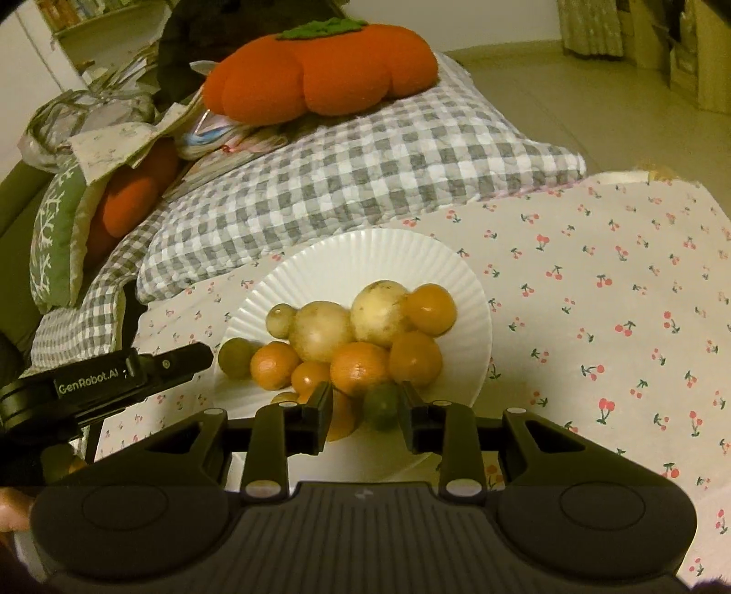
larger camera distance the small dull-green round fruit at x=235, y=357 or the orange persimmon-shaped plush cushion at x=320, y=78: The orange persimmon-shaped plush cushion.
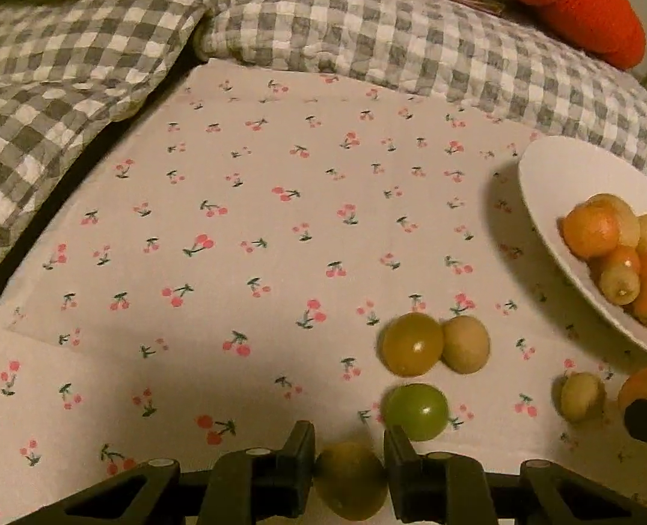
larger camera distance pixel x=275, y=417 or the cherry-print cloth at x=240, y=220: The cherry-print cloth at x=240, y=220.
